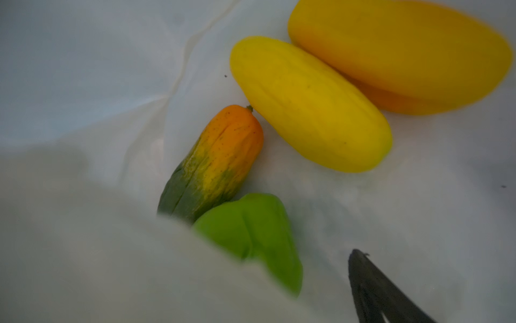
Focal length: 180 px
Question: If image x increased to the left instead, would the x of the orange-green fruit at (205, 182) minus the x of the long yellow fruit at (414, 48) be negative or positive? Answer in JSON.
Answer: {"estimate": "positive"}

Question: If a crop box centered on the long yellow fruit at (414, 48) were slid until it was centered on the orange-green fruit at (205, 182), would it slide left or right? Answer in JSON.
Answer: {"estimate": "left"}

